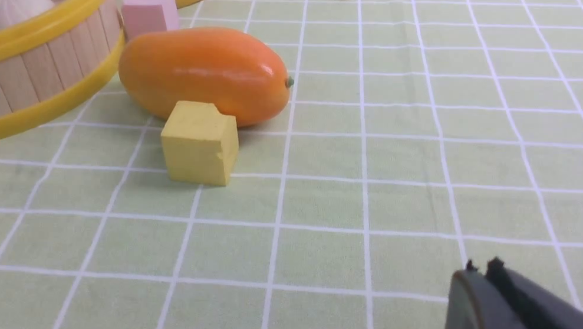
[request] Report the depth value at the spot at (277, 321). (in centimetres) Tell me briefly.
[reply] Maybe 24.8 cm.
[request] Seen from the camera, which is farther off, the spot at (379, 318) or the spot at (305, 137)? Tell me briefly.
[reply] The spot at (305, 137) is the more distant one.
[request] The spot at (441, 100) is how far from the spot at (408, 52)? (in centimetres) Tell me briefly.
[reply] The distance is about 6.6 cm.
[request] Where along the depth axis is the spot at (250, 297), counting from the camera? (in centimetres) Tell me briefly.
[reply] Around 25.7 cm.
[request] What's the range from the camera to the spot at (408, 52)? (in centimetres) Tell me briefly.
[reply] Roughly 42.4 cm.
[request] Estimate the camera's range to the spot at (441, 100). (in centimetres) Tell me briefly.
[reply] Depth: 37.6 cm.
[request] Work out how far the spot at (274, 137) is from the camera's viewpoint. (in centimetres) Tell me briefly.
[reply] The spot at (274, 137) sits about 34.7 cm away.
